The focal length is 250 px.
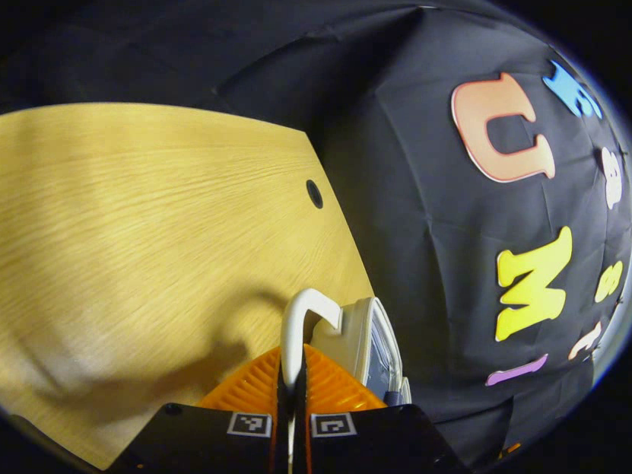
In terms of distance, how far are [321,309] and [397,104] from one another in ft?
1.436

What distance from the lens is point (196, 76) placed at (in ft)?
1.020

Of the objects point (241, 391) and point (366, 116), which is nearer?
point (241, 391)

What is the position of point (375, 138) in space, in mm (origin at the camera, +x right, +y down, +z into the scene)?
(116, -213, 419)

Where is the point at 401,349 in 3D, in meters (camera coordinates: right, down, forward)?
(0.257, 0.367, 0.602)

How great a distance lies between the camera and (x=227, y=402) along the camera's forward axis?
2.83 inches

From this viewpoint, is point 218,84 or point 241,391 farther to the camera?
point 218,84

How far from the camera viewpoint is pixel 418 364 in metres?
0.613

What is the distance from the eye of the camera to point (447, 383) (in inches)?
24.64

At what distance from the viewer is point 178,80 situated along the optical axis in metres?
0.299

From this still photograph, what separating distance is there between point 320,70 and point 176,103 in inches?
11.80

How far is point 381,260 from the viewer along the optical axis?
0.514m

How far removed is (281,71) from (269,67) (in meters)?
0.027

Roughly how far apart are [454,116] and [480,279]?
0.415m

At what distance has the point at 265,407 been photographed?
0.236 ft

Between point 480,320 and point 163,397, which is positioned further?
point 480,320

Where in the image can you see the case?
[371,342]

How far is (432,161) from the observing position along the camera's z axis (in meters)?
0.412
